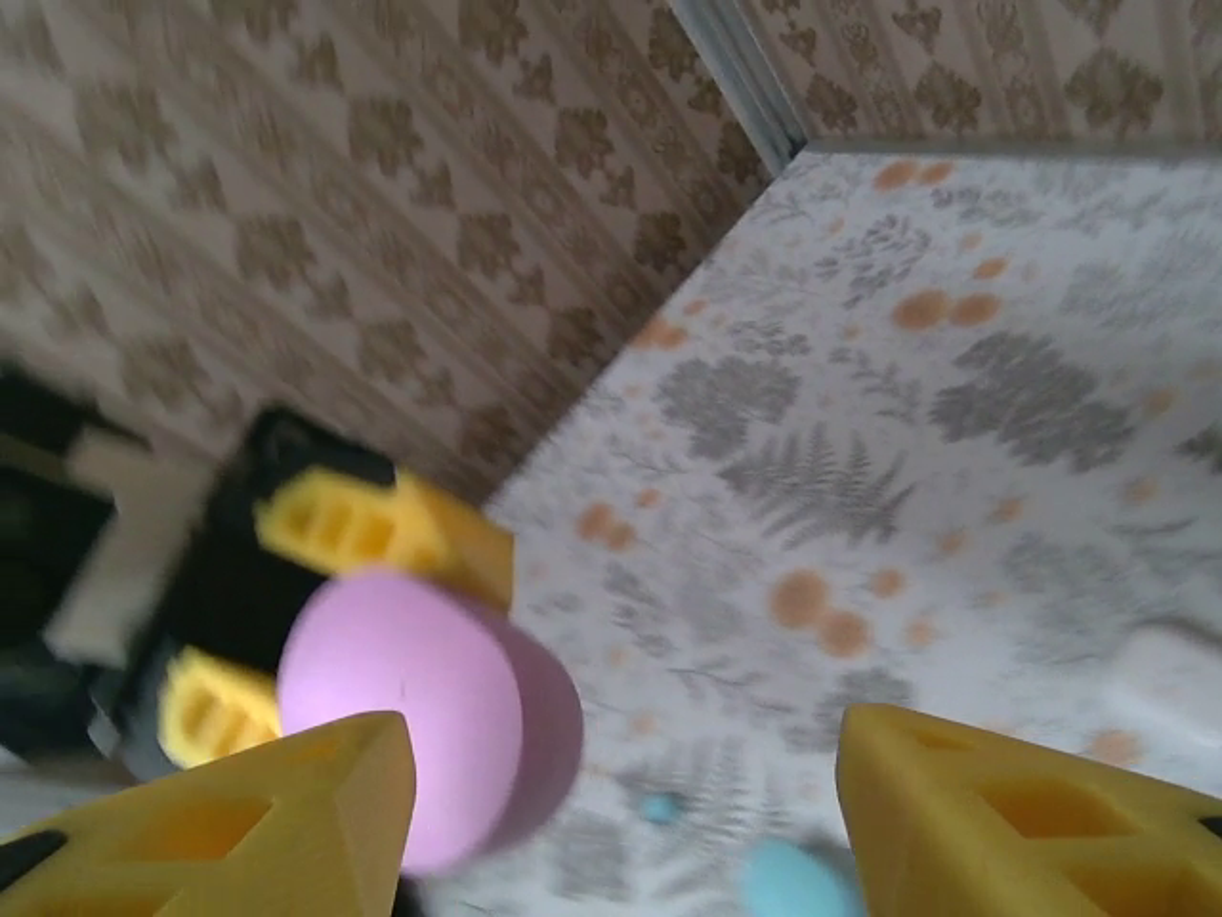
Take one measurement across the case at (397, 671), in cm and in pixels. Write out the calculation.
Physical size ≈ 5.8 cm
Endpoints: (323, 585), (534, 829)
Size in the image = √((534 - 323)² + (829 - 585)²) = 323 px
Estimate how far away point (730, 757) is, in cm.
43.6
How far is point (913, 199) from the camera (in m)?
0.626
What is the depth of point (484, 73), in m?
0.678
